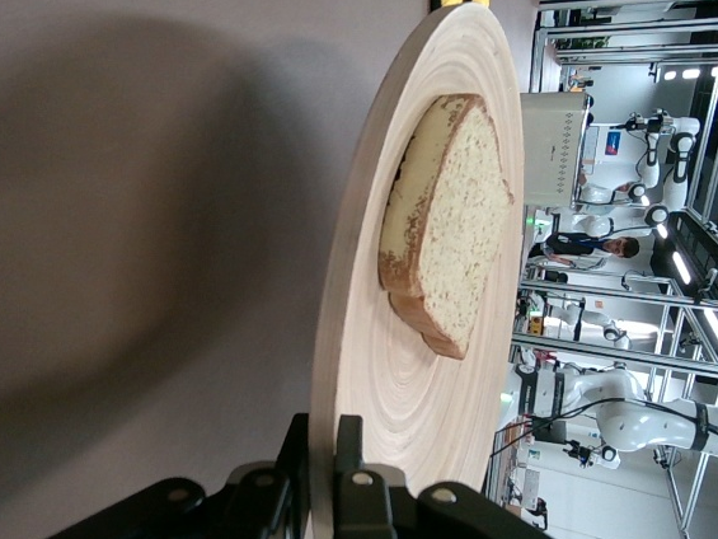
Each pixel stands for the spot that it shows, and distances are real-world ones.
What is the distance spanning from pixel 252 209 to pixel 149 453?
125mm

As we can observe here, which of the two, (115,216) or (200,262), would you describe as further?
(200,262)

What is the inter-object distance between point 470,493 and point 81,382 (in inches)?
5.45

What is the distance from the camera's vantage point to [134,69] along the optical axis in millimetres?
179

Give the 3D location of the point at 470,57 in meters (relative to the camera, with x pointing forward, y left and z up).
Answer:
(0.215, -0.049, 0.092)

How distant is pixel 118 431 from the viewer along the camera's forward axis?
190 millimetres

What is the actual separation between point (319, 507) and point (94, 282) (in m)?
0.11

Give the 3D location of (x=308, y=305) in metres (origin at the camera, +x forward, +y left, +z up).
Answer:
(0.329, 0.034, -0.024)

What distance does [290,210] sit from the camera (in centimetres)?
29.4

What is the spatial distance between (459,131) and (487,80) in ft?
0.25

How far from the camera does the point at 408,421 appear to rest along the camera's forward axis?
8.97 inches

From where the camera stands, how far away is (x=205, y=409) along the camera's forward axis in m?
0.24

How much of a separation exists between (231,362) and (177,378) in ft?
0.13

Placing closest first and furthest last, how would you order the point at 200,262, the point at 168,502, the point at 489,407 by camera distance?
the point at 168,502, the point at 200,262, the point at 489,407

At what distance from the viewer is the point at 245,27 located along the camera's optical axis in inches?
9.26

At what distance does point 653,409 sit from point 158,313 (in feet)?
3.97

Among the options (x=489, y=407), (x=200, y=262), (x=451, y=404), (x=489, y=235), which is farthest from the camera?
(x=489, y=407)

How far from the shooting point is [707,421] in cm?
109.8

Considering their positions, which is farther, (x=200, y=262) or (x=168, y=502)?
(x=200, y=262)

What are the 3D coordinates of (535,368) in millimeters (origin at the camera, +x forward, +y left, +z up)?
(1237, -445, -249)

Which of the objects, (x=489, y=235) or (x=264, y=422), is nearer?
(x=489, y=235)

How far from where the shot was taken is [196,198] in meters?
0.22

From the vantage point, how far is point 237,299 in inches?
9.97
